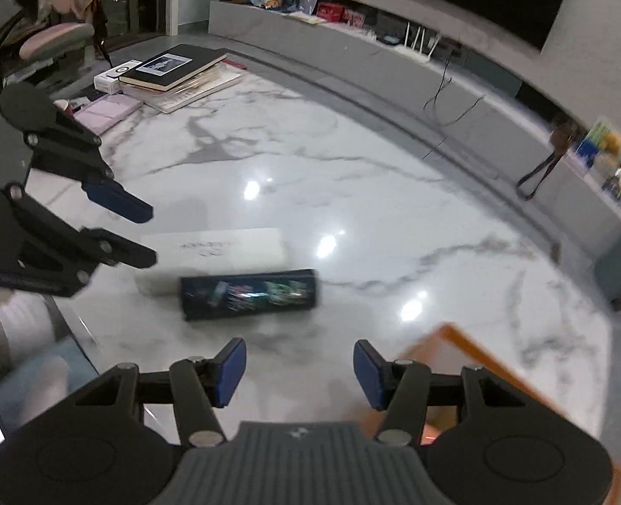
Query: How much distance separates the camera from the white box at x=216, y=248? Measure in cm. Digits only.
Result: 31.3
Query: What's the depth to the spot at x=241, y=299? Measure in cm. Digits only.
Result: 28.4
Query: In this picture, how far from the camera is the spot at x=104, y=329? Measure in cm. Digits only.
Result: 26.7
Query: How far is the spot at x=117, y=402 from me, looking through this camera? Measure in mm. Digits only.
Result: 60
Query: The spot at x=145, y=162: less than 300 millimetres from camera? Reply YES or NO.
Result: NO.
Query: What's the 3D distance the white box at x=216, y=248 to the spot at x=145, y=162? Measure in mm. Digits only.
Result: 226
